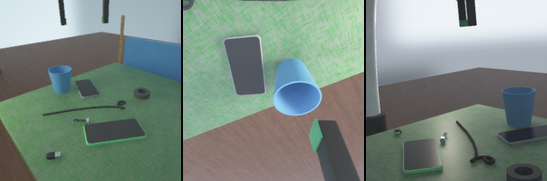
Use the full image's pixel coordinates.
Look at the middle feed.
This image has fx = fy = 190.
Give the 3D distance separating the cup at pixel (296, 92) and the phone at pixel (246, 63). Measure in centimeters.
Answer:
Around 12.2 centimeters, point to point.
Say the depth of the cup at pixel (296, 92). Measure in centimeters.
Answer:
40.9 centimeters.
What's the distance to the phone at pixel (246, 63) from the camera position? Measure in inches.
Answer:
The depth is 15.2 inches.
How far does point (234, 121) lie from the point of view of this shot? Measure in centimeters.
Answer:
I'd estimate 164.0 centimeters.
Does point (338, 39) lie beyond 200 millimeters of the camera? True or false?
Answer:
true
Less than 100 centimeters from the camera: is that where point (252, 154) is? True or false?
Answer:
false
